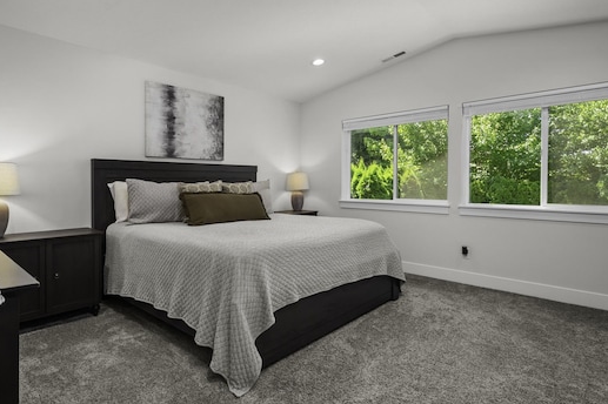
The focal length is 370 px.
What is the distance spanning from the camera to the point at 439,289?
3679mm

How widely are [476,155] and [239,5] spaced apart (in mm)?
2771

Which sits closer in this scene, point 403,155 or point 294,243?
point 294,243

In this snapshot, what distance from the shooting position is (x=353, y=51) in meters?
3.79

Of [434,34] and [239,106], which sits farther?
[239,106]

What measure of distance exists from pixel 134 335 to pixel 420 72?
3747 millimetres

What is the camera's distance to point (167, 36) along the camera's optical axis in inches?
122

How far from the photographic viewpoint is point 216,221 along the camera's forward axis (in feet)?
10.2

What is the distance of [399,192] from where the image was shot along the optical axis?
4.53m

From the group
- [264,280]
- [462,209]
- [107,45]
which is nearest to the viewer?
[264,280]

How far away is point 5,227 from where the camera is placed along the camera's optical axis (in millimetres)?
2570

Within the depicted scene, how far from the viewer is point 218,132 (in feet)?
13.7

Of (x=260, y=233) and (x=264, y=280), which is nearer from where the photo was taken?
(x=264, y=280)

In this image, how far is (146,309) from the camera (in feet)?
8.84

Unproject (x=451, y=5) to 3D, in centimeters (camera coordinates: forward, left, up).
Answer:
(298, -120, 161)

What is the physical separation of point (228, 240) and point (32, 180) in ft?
6.18

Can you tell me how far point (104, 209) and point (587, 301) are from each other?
4.27 metres

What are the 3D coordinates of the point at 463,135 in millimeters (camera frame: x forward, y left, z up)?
(3864, -1659, 696)

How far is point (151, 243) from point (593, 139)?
3.74 meters

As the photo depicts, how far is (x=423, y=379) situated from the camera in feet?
6.65

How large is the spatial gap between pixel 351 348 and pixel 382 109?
2.97 metres

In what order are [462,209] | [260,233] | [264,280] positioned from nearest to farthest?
[264,280], [260,233], [462,209]

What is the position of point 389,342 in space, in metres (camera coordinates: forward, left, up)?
(2.48, -0.56, -0.92)
